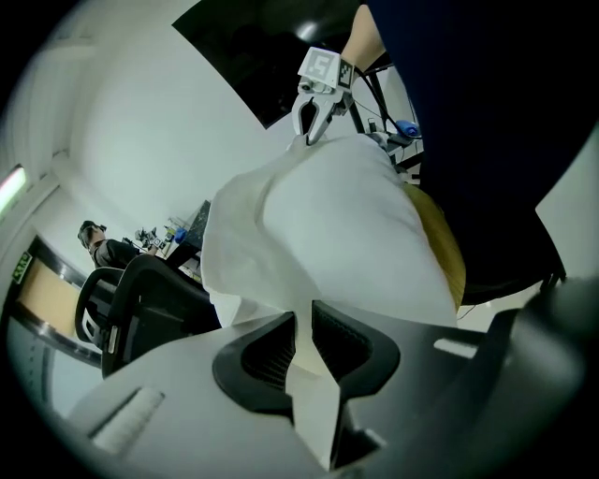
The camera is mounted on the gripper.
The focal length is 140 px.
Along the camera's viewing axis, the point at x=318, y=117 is 0.241 metres out.
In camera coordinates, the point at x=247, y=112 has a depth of 0.757 metres.
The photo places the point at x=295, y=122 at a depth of 0.270 metres.
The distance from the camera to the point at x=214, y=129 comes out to 0.790 metres.
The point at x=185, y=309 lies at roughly 0.413 metres from the camera.
